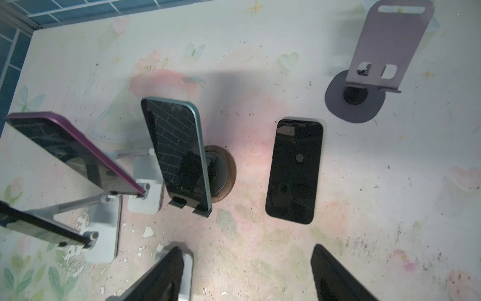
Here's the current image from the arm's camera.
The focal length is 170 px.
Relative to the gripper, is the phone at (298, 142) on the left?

no

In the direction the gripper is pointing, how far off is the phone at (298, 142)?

189 millimetres

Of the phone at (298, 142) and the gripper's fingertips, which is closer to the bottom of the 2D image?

the gripper's fingertips

